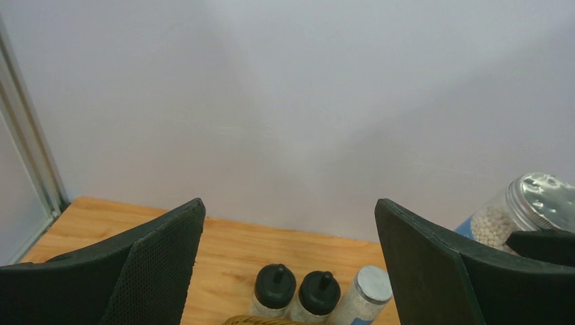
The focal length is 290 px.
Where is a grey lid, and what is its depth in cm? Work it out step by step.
Pixel: (374, 284)
Edges: (370, 265), (377, 301)
Size in pixels = sqrt((377 - 370)^2 + (301 - 265)^2) = 37 px
Actual size: about 5.1 cm
Distance = focal length * actual size / size in pixels = 290 * 5.1 / 37 = 40.0 cm
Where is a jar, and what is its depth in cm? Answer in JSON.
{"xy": [531, 206], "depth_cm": 20.2}
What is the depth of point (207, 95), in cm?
47.5
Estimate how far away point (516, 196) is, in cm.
21.5
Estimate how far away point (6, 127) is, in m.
0.469
